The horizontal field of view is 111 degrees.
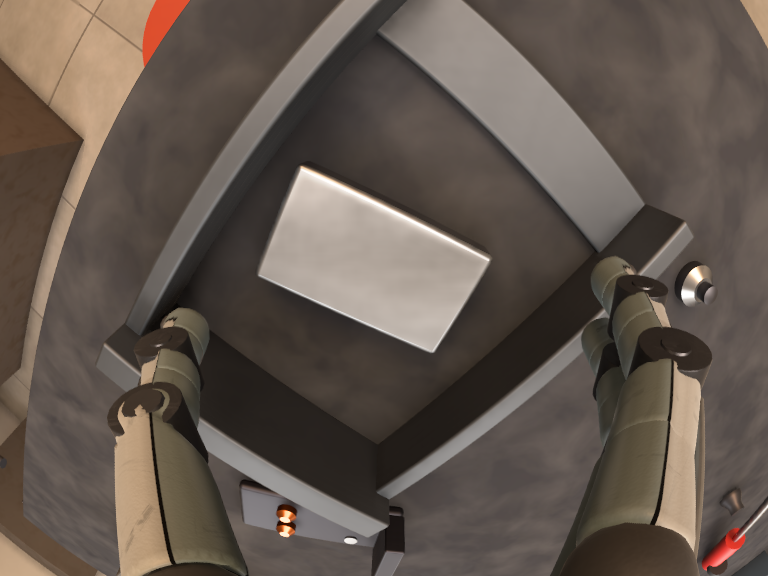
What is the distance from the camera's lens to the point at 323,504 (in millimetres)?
189

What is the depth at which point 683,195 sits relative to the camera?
0.179 m

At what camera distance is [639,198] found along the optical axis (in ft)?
0.577

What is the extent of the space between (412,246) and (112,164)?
17.3 centimetres

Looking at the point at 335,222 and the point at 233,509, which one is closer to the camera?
the point at 335,222

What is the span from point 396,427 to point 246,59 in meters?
0.228

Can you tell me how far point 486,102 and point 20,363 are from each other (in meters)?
1.904

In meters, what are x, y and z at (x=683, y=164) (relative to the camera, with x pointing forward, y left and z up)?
(0.172, -0.169, 0.070)

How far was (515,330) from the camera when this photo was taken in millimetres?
211

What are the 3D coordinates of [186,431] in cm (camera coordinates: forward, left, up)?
(7.8, 4.5, -3.2)

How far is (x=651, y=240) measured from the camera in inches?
6.24

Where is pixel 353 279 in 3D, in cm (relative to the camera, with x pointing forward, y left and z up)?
(18.5, 1.4, 0.4)

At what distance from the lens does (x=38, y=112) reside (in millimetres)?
727

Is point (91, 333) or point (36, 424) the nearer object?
point (91, 333)

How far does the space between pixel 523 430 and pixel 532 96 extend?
20.5 centimetres

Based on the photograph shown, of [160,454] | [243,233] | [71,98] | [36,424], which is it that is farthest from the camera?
[71,98]

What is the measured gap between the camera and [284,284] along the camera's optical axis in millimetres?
186

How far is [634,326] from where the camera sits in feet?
0.261

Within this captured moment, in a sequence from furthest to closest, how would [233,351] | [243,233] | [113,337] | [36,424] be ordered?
[36,424]
[233,351]
[243,233]
[113,337]

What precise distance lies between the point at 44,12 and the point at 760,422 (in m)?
1.738

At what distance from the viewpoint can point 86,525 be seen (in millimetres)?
347

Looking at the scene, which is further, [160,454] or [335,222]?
[335,222]

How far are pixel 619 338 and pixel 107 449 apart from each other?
381 mm
